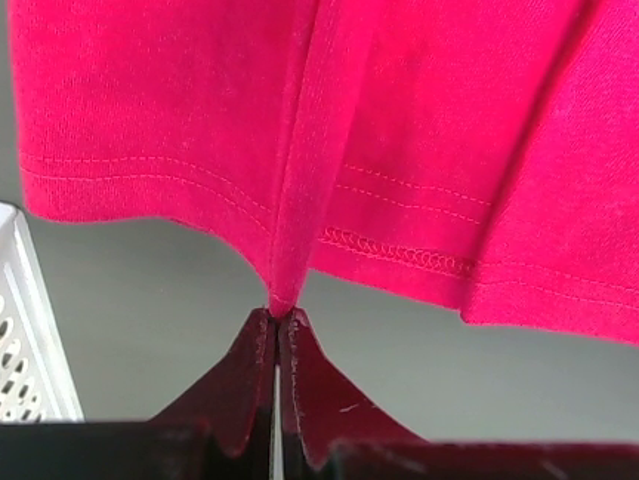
Checking: how far is the point at x=42, y=214 from my camera right now? No need to be exact. Spell it out.
=> Six inches
closer to camera: the point at x=605, y=274 or the point at x=250, y=20?
=> The point at x=250, y=20
What's the camera's distance to the point at x=416, y=166? No need to be exact. Spell it out.
=> Six inches
Range to the point at x=244, y=188? No need to be exact. Spell it out.
=> Six inches
